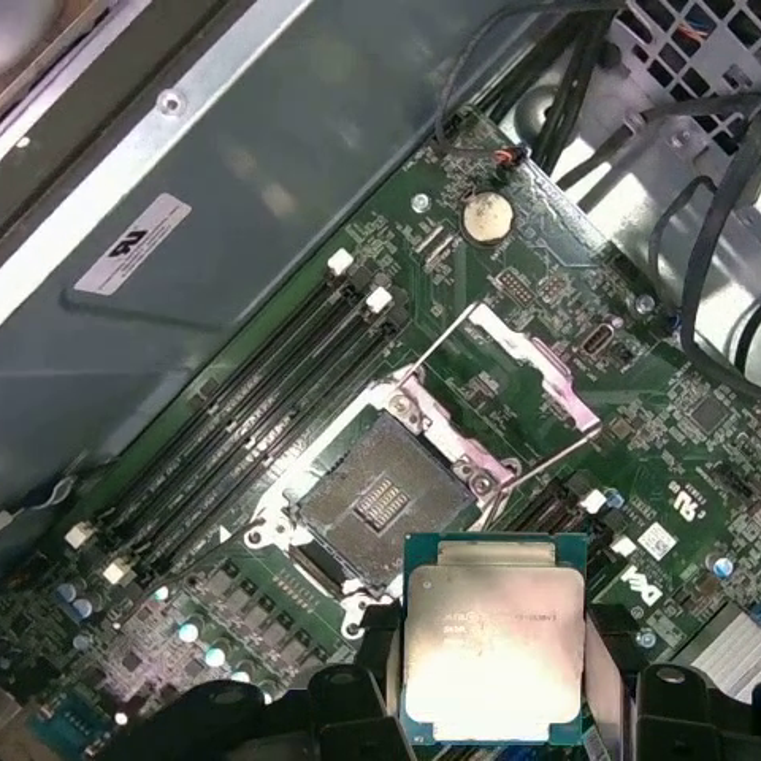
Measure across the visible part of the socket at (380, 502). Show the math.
True size ≈ 5.8 cm
Endpoints: (333, 549), (432, 451)
Size in pixels = √((432 - 333)² + (549 - 451)²) = 139 px
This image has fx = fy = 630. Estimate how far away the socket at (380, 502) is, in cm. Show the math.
Distance from the camera = focal length · true size / size in pixels = 630 · 5.8 / 139 = 26.3 cm
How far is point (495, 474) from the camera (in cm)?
25.2
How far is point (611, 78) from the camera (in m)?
0.274
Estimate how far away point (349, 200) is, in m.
0.248
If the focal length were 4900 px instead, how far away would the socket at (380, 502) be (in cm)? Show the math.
Distance from the camera = focal length · true size / size in pixels = 4900 · 5.8 / 139 = 204.5 cm
